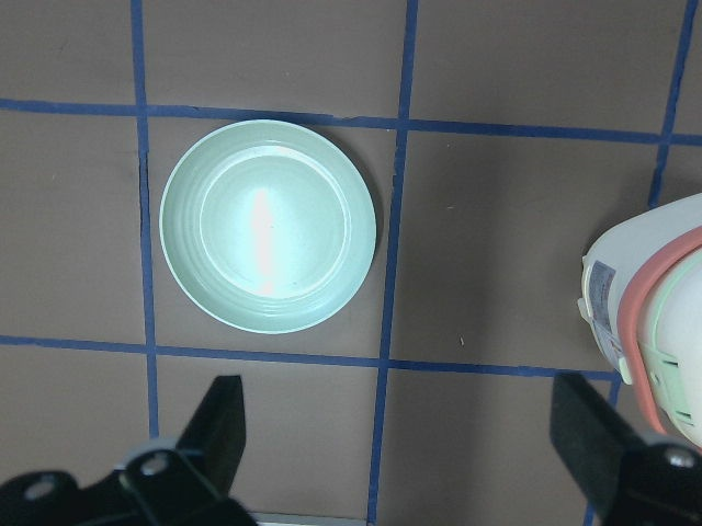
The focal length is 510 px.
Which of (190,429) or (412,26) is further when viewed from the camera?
(412,26)

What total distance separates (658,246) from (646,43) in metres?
0.214

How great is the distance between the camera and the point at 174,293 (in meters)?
0.508

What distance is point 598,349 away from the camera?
510mm

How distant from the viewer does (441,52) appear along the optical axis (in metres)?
0.466

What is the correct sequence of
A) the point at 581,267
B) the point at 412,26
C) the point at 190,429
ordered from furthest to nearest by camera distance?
the point at 581,267
the point at 412,26
the point at 190,429

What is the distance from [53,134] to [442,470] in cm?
51.3

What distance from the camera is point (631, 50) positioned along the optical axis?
463 mm

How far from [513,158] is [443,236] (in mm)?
98

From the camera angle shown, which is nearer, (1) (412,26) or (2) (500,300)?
(1) (412,26)

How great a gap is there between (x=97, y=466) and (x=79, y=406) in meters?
0.070

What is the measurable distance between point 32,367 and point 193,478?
52.8 centimetres

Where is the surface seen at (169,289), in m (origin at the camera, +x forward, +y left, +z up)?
(0.507, 0.184, -0.025)

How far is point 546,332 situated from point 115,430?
456mm

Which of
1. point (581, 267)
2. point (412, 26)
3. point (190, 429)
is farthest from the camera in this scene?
point (581, 267)

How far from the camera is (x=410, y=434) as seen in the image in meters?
0.528

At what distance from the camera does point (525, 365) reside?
514 mm

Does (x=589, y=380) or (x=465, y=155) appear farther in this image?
(x=589, y=380)

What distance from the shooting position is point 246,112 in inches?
18.77

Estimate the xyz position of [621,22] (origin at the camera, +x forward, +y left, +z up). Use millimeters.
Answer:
(459, -242, 220)

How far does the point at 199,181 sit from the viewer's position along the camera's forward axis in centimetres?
48.2

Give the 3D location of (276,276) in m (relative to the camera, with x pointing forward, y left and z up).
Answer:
(0.501, 0.076, -0.011)

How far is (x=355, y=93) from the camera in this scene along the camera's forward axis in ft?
1.550
